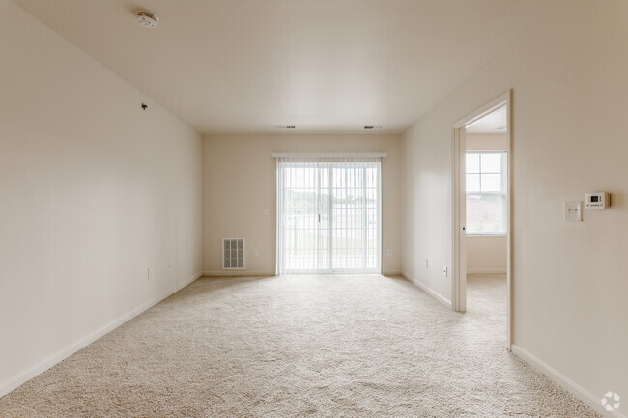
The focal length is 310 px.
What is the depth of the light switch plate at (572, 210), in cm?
195.0
